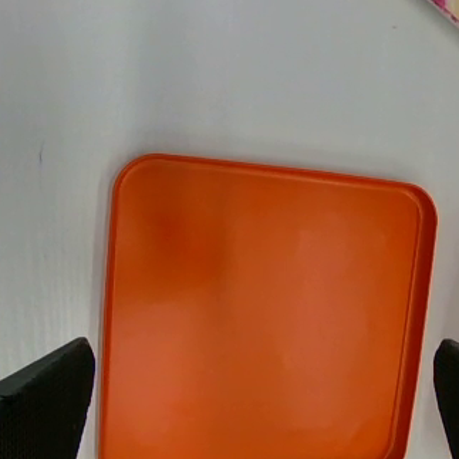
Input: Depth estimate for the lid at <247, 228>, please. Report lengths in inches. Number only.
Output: 11.9
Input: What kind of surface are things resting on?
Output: They are on a plain, pale white or grey surface.
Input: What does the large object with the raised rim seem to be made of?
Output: Smooth plastic
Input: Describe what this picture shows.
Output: A shallow orange, tray-like object with rounded corners and a raised rim lies on a pale surface, with dark gripper fingers at the left and right edges and a bit of something pink at the top right corner.
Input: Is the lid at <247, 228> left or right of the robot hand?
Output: left
